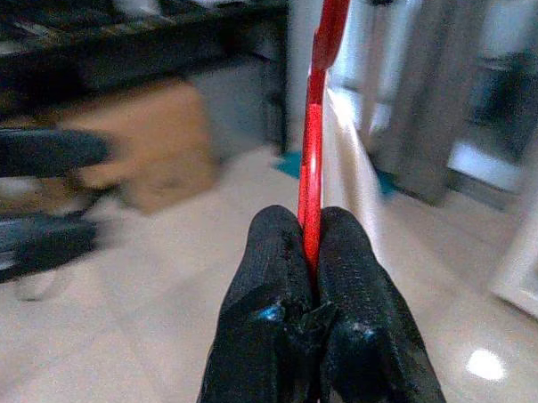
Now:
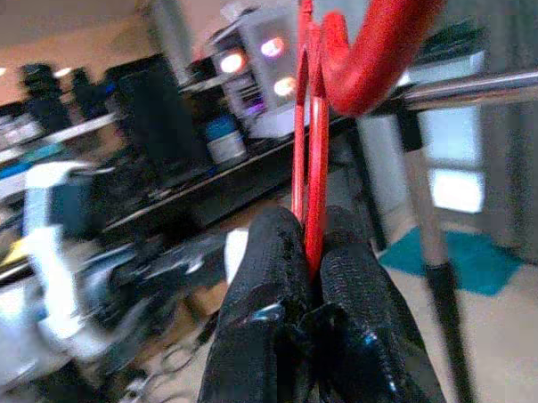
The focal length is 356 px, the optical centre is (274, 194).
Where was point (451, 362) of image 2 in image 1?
hidden
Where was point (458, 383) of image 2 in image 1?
hidden
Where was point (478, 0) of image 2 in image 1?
out of view
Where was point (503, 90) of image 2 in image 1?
moved
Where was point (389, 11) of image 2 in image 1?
moved
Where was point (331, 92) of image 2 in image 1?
moved
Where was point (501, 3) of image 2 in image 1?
out of view
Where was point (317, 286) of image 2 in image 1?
on the gripper
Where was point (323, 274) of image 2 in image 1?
on the gripper
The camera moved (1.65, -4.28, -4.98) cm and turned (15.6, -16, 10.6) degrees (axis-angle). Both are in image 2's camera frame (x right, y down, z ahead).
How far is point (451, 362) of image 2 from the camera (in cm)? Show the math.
Match in image 1: hidden, so can't triangulate
Depth by eye ≈ 41.8 cm
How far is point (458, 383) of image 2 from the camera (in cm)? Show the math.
Match in image 1: hidden, so can't triangulate
Depth by eye ≈ 43.3 cm
